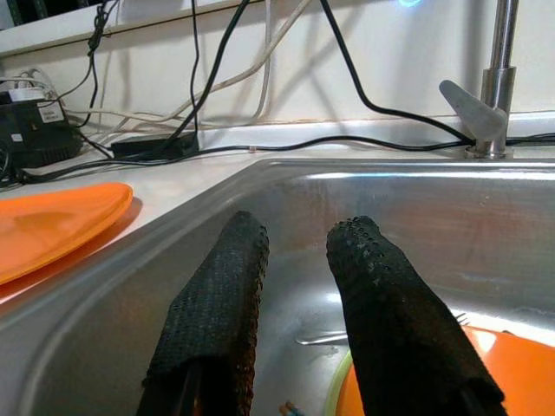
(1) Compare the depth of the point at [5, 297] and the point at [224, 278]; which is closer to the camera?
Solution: The point at [224, 278]
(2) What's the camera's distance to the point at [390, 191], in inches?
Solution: 14.8in
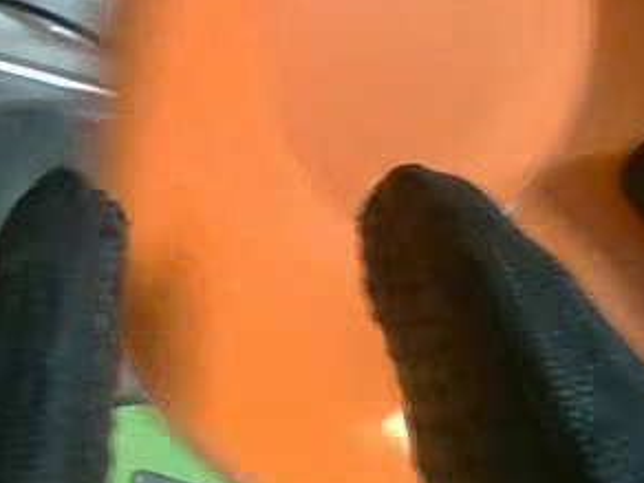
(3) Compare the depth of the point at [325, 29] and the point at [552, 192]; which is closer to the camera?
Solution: The point at [325, 29]
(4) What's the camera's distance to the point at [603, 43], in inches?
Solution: 8.5in
